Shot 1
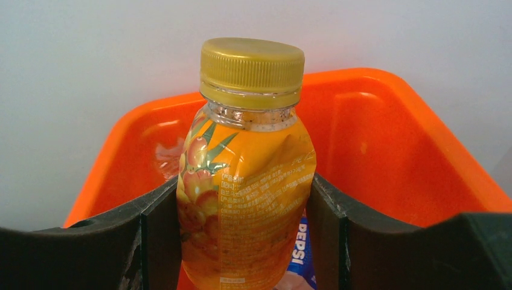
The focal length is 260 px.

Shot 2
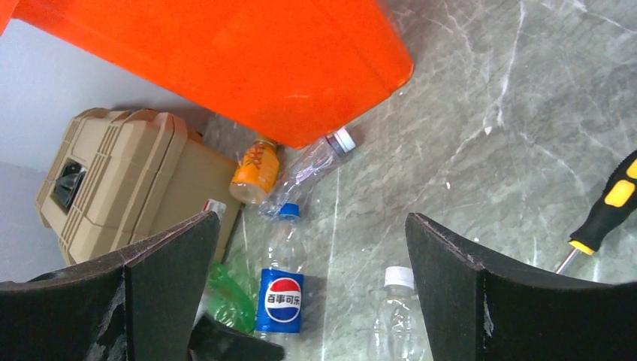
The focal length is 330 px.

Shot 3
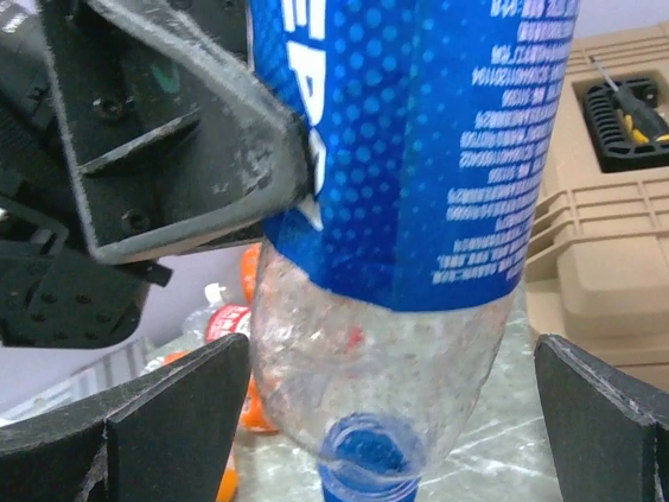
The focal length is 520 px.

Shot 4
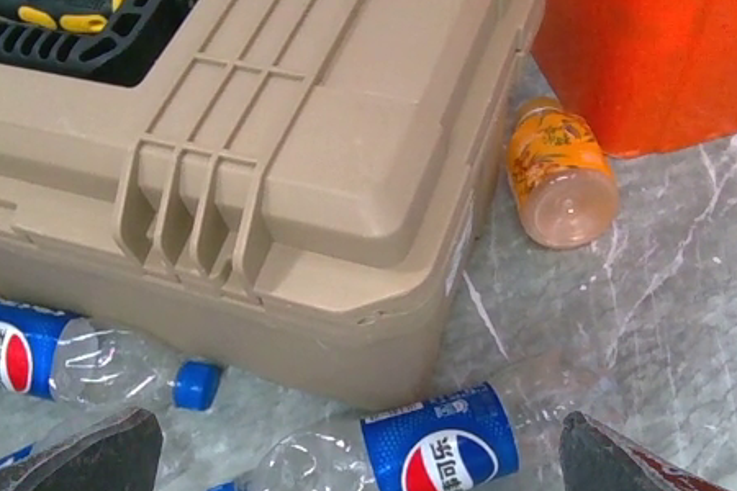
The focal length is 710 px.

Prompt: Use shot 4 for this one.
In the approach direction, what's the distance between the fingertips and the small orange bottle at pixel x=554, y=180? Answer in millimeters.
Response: 272

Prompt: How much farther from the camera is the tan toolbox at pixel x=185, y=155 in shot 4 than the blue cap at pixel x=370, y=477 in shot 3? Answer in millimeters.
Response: 154

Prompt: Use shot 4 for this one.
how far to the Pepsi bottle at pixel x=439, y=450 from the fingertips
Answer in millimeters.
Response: 231

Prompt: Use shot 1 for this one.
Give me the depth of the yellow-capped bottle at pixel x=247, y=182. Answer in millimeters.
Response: 95

